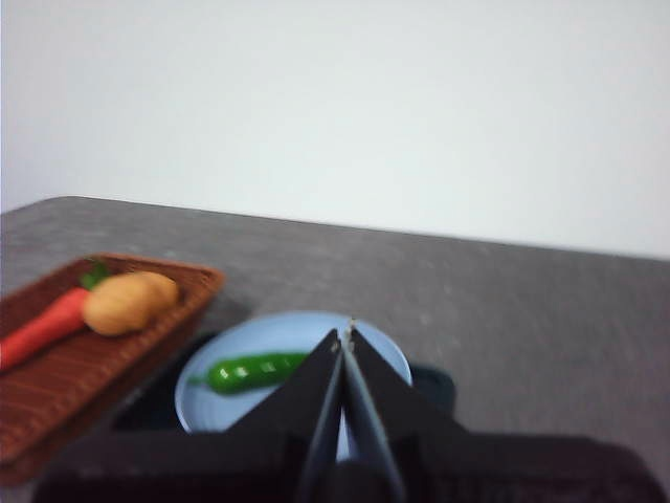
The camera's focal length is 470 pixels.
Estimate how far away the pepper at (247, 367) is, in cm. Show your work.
True size ≈ 3.0 cm
Edge pixels: (246, 355), (251, 389)
Size in pixels = √((251 - 246)² + (389 - 355)²) = 34 px
Depth = focal length × true size / size in pixels = 470 × 3.0 / 34 = 41.5 cm
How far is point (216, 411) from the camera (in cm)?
40.7
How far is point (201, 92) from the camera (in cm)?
80.7
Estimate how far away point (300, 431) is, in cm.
7.8
